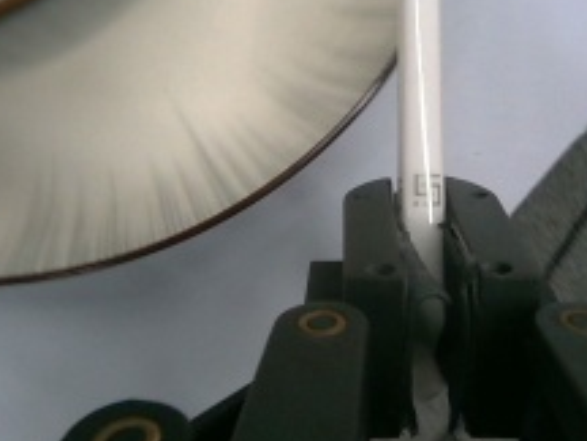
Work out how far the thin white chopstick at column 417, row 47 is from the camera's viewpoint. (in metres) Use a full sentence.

The scene depth at the thin white chopstick at column 417, row 47 is 0.092 m.

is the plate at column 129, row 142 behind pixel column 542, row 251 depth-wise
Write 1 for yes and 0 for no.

0

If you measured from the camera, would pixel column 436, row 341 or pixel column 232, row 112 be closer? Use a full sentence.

Between pixel column 436, row 341 and pixel column 232, row 112, the one closer to the camera is pixel column 436, row 341.

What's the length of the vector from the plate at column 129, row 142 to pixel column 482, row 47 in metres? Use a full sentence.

Measured in 3D, the distance from the plate at column 129, row 142 to pixel column 482, row 47 is 0.089 m.

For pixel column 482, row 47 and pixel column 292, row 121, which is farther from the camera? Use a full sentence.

Given pixel column 482, row 47 and pixel column 292, row 121, the farther one from the lens is pixel column 482, row 47.

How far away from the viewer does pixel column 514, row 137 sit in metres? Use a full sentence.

Pixel column 514, row 137 lies at roughly 0.148 m from the camera.

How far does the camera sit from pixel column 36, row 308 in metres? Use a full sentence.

From the lens, pixel column 36, row 308 is about 0.139 m away.

